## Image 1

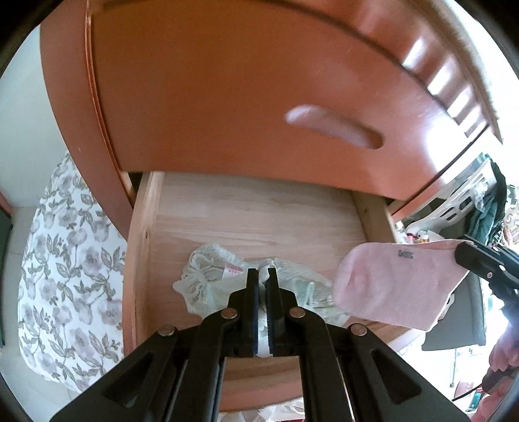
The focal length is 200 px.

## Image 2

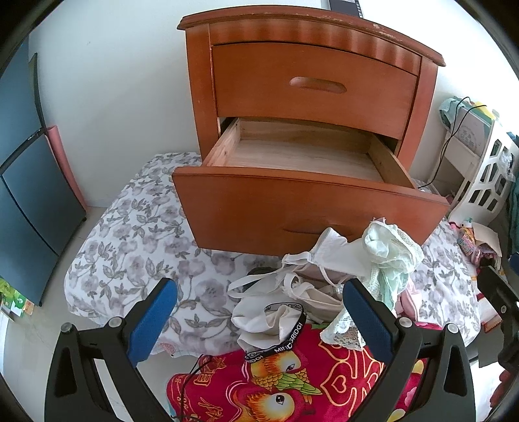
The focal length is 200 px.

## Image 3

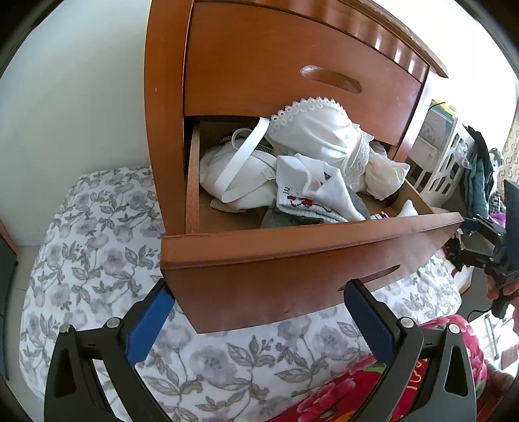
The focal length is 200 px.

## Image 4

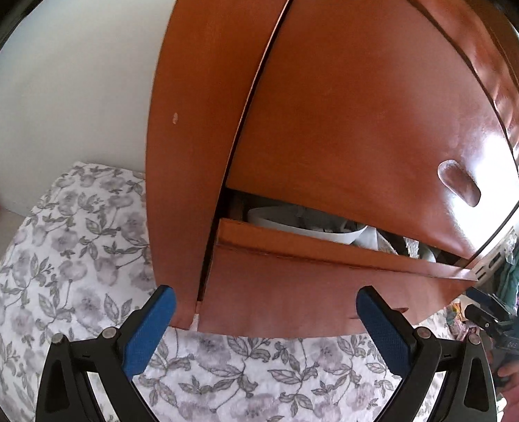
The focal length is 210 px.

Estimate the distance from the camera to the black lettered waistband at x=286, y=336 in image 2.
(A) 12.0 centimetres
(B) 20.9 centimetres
(B)
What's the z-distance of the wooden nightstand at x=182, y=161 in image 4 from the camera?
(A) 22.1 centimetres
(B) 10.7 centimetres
(B)
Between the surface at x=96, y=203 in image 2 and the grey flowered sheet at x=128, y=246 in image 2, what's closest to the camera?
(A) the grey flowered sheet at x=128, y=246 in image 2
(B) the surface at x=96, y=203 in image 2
(A)
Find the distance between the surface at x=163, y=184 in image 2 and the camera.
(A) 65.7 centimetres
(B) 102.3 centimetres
(A)
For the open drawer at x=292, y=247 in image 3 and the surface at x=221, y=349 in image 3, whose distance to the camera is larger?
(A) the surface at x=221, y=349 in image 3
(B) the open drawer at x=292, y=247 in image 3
(A)
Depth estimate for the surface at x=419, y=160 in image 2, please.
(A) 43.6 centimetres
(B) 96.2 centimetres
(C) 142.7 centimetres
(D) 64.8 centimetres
(D)
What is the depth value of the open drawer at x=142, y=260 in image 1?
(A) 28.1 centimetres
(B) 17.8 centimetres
(B)
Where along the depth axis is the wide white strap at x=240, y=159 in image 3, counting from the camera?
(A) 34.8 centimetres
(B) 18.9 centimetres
(B)
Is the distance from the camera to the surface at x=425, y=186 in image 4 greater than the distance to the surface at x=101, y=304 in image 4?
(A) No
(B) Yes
(A)
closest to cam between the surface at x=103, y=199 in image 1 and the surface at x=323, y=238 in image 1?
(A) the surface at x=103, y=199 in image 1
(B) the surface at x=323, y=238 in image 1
(A)
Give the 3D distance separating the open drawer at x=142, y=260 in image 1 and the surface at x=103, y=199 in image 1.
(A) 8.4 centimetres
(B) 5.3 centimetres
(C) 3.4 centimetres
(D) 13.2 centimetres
(A)
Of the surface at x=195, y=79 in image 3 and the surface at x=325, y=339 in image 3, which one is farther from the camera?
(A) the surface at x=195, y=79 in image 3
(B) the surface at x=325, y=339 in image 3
(B)
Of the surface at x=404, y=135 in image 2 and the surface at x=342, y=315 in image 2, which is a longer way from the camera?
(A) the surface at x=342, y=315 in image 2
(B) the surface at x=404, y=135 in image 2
(B)
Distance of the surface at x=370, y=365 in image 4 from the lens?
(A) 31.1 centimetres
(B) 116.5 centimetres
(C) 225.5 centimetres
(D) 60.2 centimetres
(A)
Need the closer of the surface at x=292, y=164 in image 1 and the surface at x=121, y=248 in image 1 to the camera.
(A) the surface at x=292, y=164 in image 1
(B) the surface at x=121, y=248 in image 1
(A)
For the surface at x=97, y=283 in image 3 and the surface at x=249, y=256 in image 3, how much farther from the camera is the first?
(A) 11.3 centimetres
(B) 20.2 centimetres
(B)
